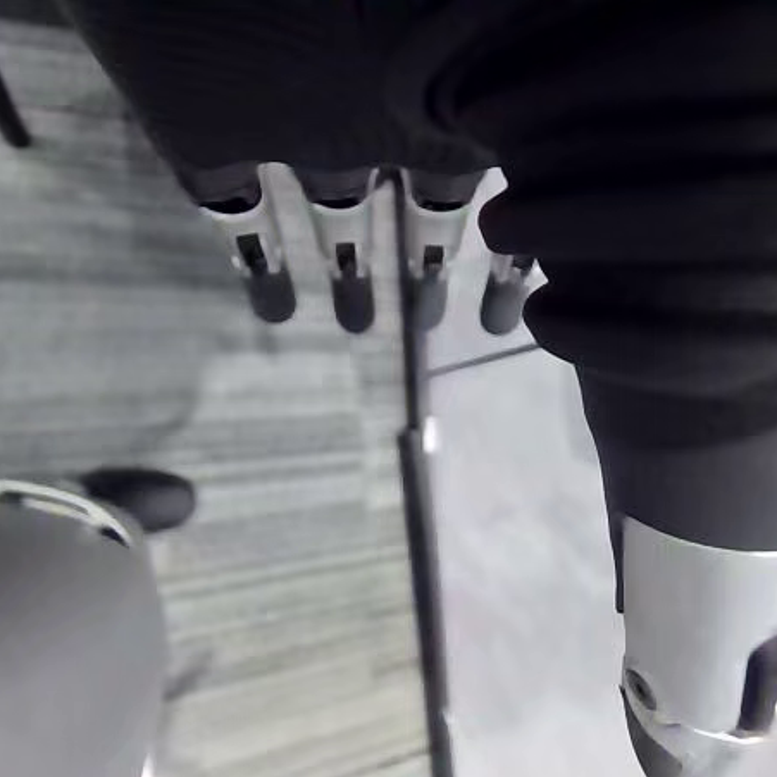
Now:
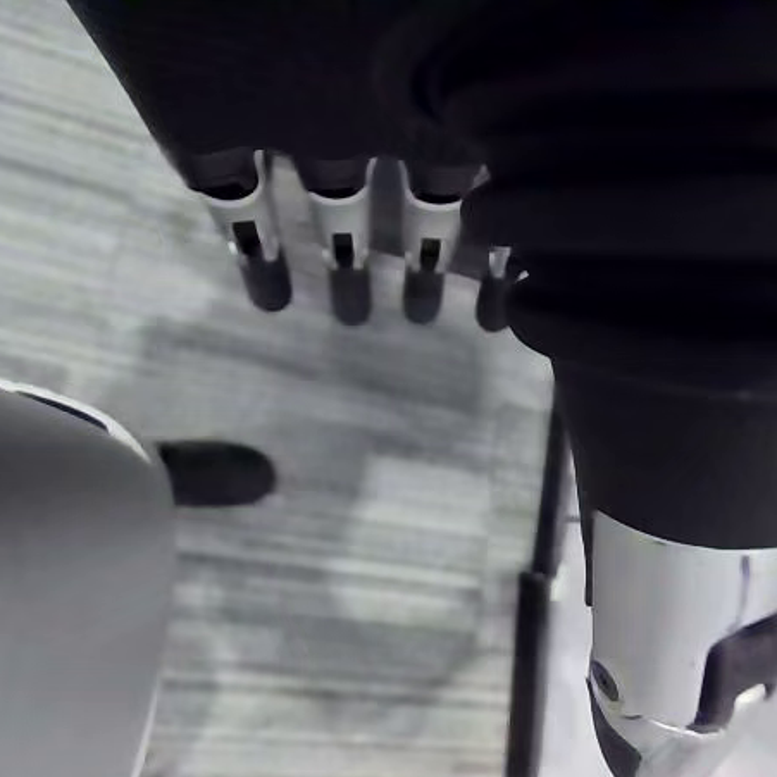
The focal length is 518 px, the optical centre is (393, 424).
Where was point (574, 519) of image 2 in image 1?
[437, 372]
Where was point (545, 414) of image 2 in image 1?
[394, 280]
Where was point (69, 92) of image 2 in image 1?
out of view
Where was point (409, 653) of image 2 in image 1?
[303, 533]
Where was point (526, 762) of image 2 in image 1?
[431, 597]
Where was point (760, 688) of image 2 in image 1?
on the gripper
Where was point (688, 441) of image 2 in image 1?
on the gripper
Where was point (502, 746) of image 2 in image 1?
[408, 590]
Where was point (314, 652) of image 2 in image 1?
[207, 553]
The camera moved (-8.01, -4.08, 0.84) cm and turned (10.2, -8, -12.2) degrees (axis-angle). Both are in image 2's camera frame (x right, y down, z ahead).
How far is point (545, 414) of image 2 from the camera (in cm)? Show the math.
Same point in image 1: (394, 280)
Lens distortion: small
Corrected for the turn = (394, 280) rotated by (-10.2, 8, 12.2) degrees = (486, 385)
Disparity in x = 486 - 545 = -59 px
Pixels from centre = 486 - 393 = 93 px
Depth = (focal length · move right - pixels from centre · move ahead) / disparity = (518 · (-8.01) - 93 · 0.84) / (-59) = (-4149.18 - 78.12) / (-59) = -4227.3 / (-59) = 71.6 cm
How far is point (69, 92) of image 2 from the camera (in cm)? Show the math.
Same point in image 1: out of view, so can't triangulate
Depth by eye ≈ 59.1 cm
